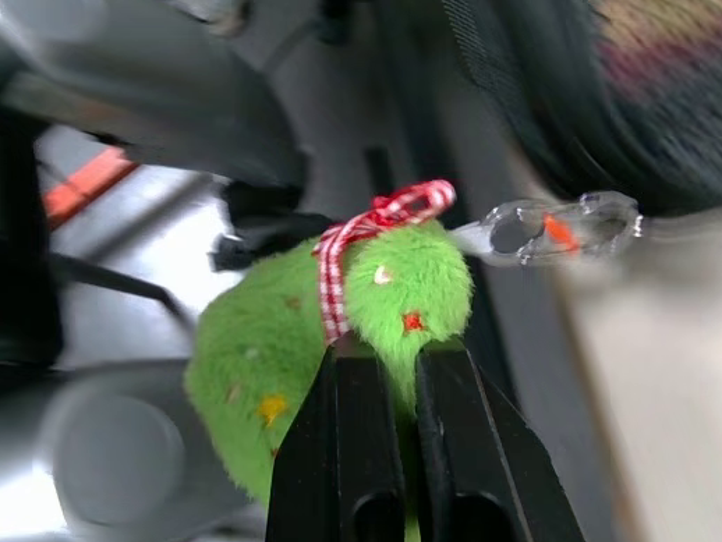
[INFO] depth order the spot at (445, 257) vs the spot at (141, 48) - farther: The spot at (141, 48).
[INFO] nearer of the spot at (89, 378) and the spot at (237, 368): The spot at (237, 368).
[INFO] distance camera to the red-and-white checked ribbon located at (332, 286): 0.103 metres.
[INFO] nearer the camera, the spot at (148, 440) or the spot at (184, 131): The spot at (148, 440).
